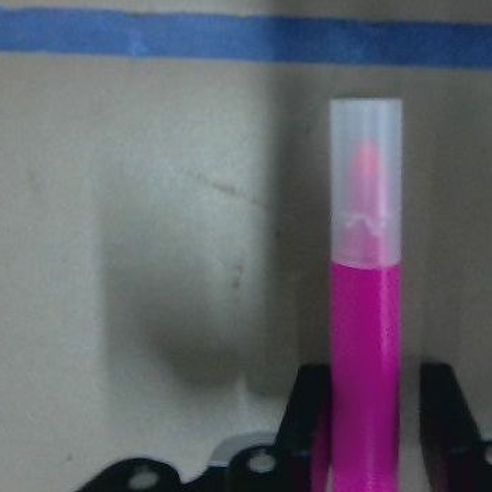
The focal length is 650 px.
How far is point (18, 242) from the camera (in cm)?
14.7
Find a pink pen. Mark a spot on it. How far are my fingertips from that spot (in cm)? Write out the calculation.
Where the fingertips would meet: at (369, 402), depth ~ 16.0 cm
Pink pen: at (366, 125), depth ~ 14.1 cm
Ahead = object depth - fingertip depth = 14.1 - 16.0 = -1.9 cm
Right of the fingertips ~ -0.2 cm
Down from the fingertips ~ -6.7 cm
Distance = sqrt(ahead**2 + right**2 + down**2) = sqrt((-1.9)**2 + (-0.2)**2 + (-6.7)**2) = 7.0 cm
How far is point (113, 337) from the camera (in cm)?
15.0
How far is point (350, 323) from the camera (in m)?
0.14
